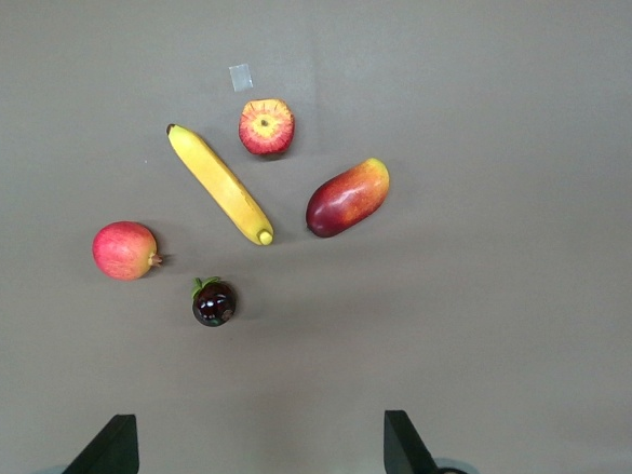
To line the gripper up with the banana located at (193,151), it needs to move four inches left.
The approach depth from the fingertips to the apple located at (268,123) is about thirteen inches.
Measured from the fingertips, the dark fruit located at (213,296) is sixteen inches away.
